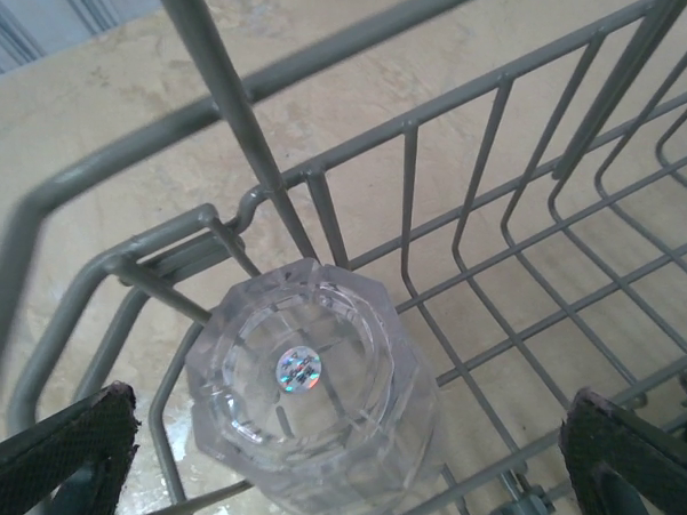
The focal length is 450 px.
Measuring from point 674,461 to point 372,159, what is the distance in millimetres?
258

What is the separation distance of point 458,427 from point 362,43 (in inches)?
8.10

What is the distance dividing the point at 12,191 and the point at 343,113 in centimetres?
24.5

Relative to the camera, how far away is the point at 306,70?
0.245ft

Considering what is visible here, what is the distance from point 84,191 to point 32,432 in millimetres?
38

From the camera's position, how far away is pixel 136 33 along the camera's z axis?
0.373m

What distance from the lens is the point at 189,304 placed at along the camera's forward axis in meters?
0.144

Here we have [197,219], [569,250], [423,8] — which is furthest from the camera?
[569,250]

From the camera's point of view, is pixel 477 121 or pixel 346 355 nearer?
pixel 346 355

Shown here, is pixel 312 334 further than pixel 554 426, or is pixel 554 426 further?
pixel 554 426

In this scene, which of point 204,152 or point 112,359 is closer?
point 112,359

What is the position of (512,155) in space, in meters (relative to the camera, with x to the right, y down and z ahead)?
(0.111, -0.066, 0.294)

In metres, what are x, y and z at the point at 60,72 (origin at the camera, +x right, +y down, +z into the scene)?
(-0.230, -0.150, 0.364)

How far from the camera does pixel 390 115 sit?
31.5cm

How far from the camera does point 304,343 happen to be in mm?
126

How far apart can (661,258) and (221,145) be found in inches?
10.79

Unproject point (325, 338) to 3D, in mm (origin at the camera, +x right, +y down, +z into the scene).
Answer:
(-5, 23, 126)

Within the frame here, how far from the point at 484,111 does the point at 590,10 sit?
12.4 centimetres

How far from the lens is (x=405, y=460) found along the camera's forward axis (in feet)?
0.408

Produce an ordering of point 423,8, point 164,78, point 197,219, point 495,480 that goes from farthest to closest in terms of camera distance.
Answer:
point 164,78
point 495,480
point 197,219
point 423,8

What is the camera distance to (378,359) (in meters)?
0.122

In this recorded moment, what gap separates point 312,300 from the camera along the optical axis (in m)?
0.130

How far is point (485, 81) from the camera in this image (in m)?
0.120
